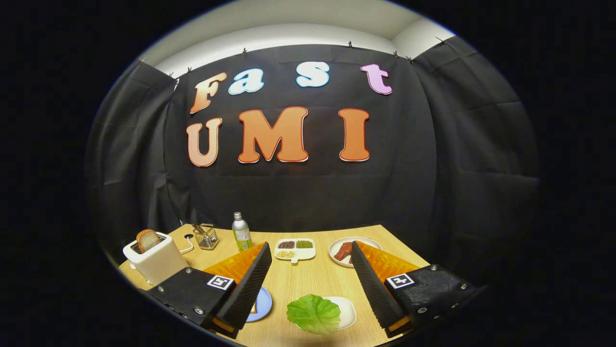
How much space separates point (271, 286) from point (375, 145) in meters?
0.82

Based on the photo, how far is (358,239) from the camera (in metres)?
0.59

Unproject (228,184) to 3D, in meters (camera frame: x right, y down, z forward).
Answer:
(-0.468, 0.031, 0.799)

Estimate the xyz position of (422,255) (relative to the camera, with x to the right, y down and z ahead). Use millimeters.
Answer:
(765, 595, 762)

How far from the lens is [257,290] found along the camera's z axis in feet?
0.27

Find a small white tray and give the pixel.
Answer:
(347, 310)

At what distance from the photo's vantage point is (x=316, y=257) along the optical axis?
0.52 metres

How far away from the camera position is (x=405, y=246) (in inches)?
20.05

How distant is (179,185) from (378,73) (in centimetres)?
159.0

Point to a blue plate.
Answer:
[261, 304]

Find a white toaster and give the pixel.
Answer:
(155,263)

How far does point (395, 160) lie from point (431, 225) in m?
0.56

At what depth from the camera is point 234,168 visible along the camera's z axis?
0.78 metres

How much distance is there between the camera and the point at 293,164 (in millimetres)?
765

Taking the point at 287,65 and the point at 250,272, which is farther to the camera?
the point at 287,65

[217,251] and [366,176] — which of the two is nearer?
[217,251]

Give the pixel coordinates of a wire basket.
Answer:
(207, 236)

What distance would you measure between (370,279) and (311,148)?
719 mm

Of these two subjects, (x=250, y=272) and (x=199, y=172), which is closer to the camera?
(x=250, y=272)

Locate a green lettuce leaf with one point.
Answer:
(313, 313)

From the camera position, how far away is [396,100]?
2.349 ft

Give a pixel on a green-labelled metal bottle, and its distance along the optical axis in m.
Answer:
[241, 233], 0.500 m

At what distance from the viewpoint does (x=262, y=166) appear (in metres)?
0.77
